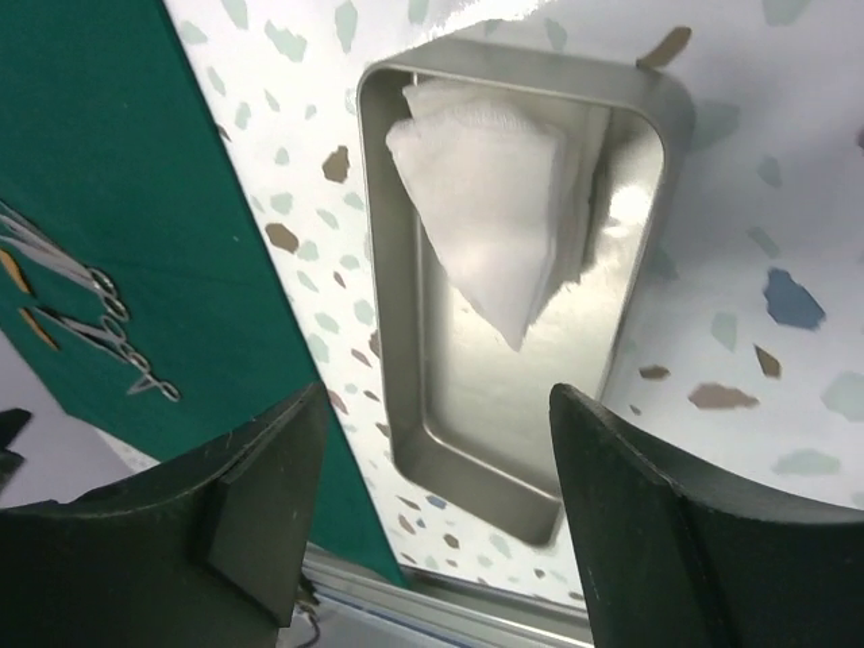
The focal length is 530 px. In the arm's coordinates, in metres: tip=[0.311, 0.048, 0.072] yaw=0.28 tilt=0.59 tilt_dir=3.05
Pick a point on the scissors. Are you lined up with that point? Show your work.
Scissors: at (29, 239)
Where the gripper would land: (535, 284)
Error right in the image: about -0.429 m
Error up in the image: about -0.100 m, after correcting for the viewing angle (in raw pixels, the point is above the landing spot)
Image right, in the arm's axes = (cos(yaw), sin(yaw)) = (cos(0.28), sin(0.28)) = (0.961, 0.276)
Image up, in the arm's axes = (-sin(yaw), cos(yaw)) = (-0.276, 0.961)
Move = error right * image right + error up * image up = -0.429 * (0.961, 0.276) + (-0.100) * (-0.276, 0.961) = (-0.385, -0.215) m
New position = tip + move = (0.311, 0.048) + (-0.385, -0.215) = (-0.074, -0.167) m
Length of the move = sqrt((-0.385)^2 + (-0.215)^2) = 0.441 m
Lined up (within 0.02 m)? 0.441 >= 0.02, so no
